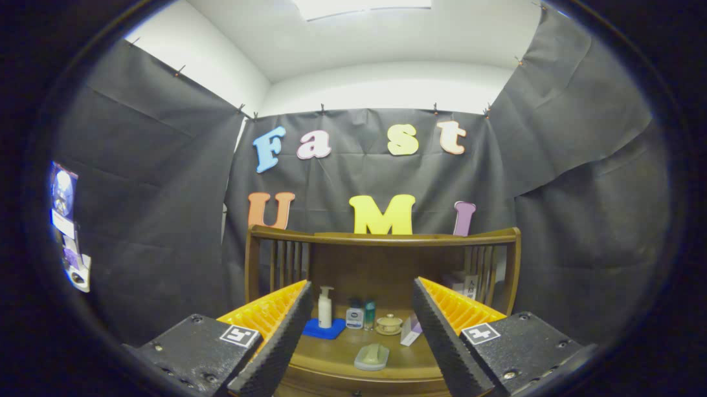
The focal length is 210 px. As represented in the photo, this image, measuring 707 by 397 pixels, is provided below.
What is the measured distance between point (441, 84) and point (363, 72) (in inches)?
34.27

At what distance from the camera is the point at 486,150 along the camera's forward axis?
1035 mm

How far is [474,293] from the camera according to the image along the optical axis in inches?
16.03

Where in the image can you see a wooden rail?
[382, 238]

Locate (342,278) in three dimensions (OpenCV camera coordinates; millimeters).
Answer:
(-42, 319, 677)

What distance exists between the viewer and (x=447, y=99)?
148.3cm

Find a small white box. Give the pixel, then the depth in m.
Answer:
(410, 331), 0.474 m

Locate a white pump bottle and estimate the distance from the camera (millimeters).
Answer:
(325, 308), 585 millimeters

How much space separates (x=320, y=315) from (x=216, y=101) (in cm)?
158.7

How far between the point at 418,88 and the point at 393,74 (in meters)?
0.39

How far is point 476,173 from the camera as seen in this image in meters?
1.01

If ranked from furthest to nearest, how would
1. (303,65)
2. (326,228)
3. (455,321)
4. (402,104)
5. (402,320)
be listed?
(303,65), (402,104), (326,228), (402,320), (455,321)

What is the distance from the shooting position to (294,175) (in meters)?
1.22

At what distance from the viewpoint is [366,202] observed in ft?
3.63

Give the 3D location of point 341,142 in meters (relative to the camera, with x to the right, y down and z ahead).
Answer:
(-0.075, -0.393, 1.237)

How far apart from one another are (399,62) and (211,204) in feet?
7.89

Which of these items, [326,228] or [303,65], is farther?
[303,65]

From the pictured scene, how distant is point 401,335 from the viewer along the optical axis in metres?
0.51

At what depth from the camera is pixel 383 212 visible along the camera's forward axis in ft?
3.52

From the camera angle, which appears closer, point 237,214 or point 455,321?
point 455,321
